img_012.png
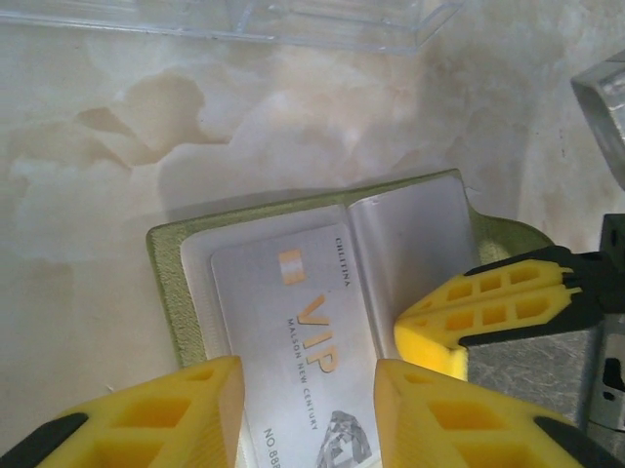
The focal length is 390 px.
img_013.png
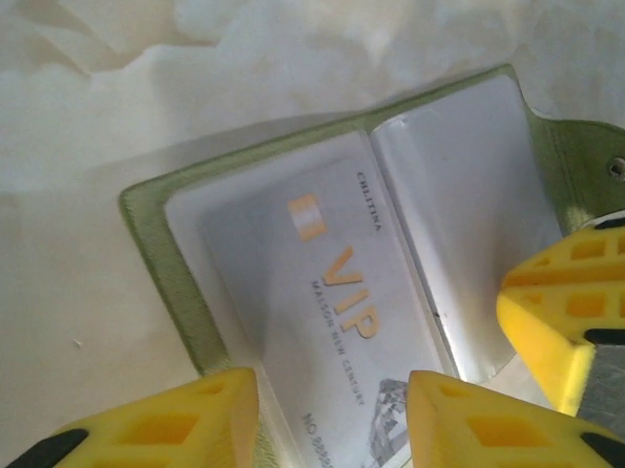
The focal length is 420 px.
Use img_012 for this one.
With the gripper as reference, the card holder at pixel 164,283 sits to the left.
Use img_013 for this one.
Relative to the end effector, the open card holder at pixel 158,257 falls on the left.
